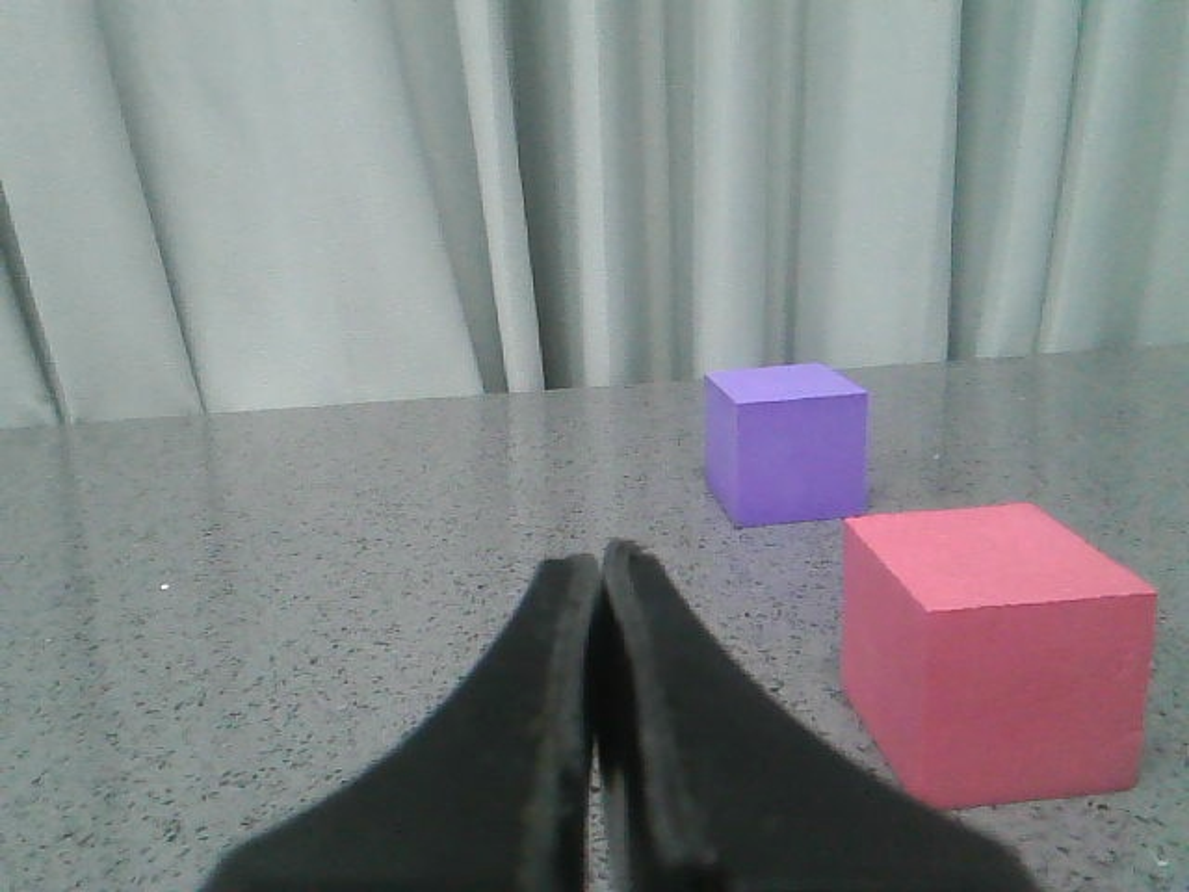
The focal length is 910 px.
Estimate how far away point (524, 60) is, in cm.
62.1
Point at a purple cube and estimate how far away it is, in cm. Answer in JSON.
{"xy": [786, 426], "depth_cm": 40.6}
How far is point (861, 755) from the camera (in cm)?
26.2
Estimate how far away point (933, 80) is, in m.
0.632
